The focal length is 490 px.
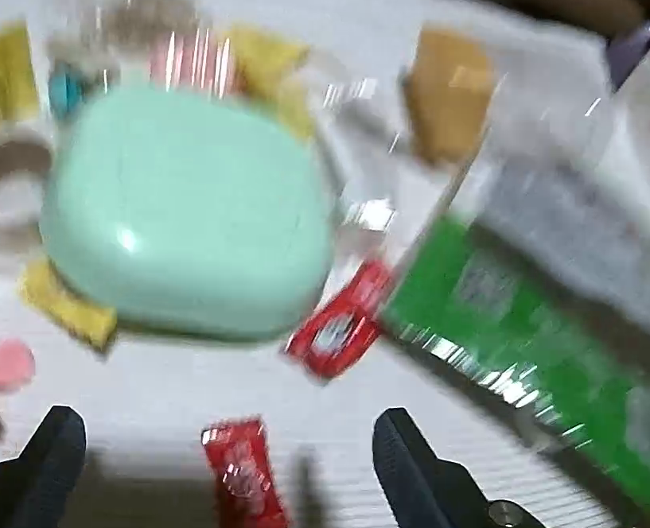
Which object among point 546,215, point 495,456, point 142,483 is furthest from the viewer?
point 546,215

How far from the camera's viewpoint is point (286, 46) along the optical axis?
33.4cm

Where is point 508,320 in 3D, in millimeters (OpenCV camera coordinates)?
(89, 25, 223)

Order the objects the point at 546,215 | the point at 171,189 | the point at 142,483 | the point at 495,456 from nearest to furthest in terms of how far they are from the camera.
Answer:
the point at 142,483
the point at 171,189
the point at 495,456
the point at 546,215

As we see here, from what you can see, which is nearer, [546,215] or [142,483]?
[142,483]

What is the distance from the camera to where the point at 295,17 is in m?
0.371

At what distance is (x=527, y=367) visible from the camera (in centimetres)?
20.9

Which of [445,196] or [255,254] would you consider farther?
[445,196]

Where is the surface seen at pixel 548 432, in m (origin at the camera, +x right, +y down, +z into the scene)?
(0.109, 0.076, 0.206)

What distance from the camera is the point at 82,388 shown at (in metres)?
0.176

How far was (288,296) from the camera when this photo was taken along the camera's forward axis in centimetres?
20.6

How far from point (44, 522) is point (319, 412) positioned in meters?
0.141

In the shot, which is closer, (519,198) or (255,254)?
(255,254)

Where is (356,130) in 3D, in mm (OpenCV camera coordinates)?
(23, -87, 312)

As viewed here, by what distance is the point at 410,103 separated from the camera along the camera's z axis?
34.5 centimetres

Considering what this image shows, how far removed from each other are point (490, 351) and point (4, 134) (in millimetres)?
256

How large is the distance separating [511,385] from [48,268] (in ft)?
0.699

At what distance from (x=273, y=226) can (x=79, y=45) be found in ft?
0.550

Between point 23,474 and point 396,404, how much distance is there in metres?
0.171

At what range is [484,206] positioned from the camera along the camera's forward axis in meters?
0.273

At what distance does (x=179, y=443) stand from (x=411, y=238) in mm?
165

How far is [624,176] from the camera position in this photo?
40.7 cm

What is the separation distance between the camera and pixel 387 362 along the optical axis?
0.745 feet
